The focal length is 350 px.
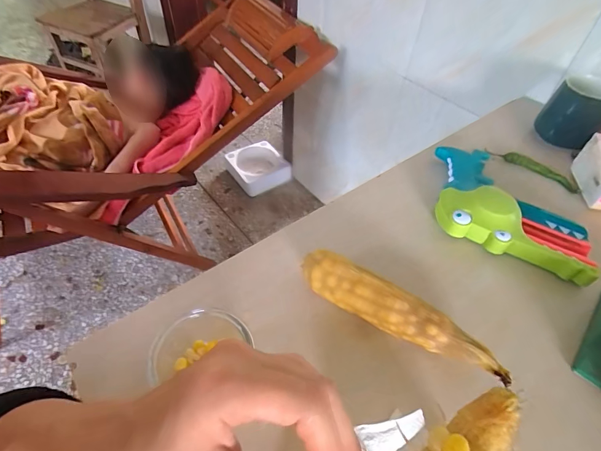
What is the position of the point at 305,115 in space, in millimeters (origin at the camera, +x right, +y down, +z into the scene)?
(19, -395, 1273)

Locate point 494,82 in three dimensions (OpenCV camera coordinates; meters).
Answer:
(0.385, -0.284, 0.699)

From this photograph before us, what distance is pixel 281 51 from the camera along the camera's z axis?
1.008 meters

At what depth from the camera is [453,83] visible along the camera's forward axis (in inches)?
29.84

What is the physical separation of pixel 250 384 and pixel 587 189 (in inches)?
20.62

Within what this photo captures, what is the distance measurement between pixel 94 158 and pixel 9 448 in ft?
2.775

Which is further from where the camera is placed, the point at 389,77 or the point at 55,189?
the point at 389,77

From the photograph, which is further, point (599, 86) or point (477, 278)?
point (599, 86)

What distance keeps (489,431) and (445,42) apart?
80.1 centimetres

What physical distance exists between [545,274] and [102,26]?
1.692 m

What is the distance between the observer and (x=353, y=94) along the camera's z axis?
3.330 feet

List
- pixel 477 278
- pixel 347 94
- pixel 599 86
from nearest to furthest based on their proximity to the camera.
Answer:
1. pixel 477 278
2. pixel 599 86
3. pixel 347 94

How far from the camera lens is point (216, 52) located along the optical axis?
1.089 m

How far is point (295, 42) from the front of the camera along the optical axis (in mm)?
983

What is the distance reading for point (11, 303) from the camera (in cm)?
102.7

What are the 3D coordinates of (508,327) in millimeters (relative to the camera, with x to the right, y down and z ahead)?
(204, 101, 347)

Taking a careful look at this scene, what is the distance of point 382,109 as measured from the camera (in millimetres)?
964

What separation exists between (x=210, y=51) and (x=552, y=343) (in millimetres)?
1125

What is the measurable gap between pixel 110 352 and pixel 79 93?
878mm

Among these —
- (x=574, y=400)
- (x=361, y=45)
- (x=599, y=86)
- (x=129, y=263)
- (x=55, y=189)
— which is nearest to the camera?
(x=574, y=400)

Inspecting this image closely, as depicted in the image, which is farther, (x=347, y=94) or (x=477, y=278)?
(x=347, y=94)

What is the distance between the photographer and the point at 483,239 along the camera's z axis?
408 millimetres

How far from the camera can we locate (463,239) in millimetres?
422
